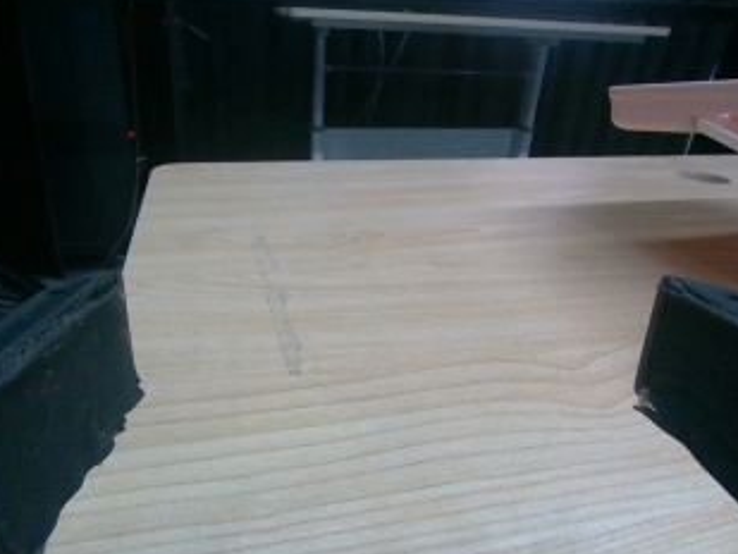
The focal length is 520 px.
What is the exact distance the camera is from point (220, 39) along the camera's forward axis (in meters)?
1.282

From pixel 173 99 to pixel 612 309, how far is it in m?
1.305

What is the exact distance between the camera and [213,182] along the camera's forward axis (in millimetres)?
443

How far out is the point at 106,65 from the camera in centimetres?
127.2

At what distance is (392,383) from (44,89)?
1436 mm

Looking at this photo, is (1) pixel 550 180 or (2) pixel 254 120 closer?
(1) pixel 550 180

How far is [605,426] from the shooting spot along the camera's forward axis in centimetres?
21.5

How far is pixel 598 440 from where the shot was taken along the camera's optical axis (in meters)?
0.208

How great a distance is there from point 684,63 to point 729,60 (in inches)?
4.93

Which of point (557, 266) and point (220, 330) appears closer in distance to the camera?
point (220, 330)

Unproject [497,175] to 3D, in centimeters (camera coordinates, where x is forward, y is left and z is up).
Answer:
(51.1, -12.4, 9.9)

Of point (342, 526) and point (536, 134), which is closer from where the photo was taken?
point (342, 526)

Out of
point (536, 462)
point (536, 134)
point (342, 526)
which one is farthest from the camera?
point (536, 134)

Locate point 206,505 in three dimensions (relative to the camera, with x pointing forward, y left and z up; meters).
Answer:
(0.167, 0.054, -0.075)

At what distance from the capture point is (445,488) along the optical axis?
181mm

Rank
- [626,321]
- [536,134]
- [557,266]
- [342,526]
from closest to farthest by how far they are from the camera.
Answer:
[342,526]
[626,321]
[557,266]
[536,134]

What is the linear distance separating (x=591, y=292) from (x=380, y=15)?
3.584 ft

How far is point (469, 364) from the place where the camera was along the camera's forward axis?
0.808 ft

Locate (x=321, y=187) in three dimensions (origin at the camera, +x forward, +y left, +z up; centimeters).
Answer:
(45.1, 4.3, 7.8)

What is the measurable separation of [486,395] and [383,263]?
0.127m

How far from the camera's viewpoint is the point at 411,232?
378 millimetres

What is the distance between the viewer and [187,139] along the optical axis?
54.18 inches

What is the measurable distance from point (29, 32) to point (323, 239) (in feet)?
4.270
